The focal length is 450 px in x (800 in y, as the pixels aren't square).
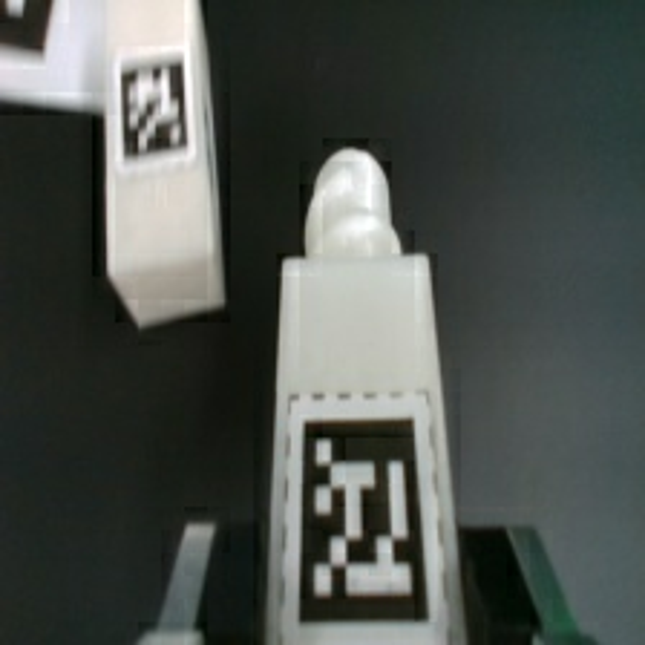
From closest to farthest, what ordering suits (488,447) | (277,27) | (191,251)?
(191,251), (488,447), (277,27)

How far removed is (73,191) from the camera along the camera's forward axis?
159 mm

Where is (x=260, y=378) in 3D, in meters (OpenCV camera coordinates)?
(-0.023, 0.012, 0.155)

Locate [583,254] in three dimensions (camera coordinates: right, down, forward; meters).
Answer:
(0.097, -0.013, 0.173)

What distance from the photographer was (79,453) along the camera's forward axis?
14.6 cm

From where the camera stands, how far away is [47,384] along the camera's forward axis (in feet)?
0.487

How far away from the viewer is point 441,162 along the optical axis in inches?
6.85

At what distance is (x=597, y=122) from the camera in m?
0.183

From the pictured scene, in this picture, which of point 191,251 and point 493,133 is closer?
point 191,251

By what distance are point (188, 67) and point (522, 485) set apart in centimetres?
13.4

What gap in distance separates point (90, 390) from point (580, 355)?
0.170m

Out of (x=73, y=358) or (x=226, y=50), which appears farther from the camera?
(x=226, y=50)

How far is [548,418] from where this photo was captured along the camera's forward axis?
161mm

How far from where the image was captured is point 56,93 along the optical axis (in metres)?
0.163

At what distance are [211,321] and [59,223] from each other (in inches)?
2.20

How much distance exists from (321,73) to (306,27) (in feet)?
0.042

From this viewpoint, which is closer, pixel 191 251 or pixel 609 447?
pixel 191 251

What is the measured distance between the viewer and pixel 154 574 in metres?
0.142

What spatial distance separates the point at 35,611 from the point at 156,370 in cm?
5.3

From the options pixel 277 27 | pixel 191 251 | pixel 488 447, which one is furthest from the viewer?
pixel 277 27

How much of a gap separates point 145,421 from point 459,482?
10.5 cm

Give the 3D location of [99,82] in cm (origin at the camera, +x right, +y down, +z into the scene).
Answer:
(-8.2, -4.8, 16.5)

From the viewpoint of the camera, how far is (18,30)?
0.541 feet
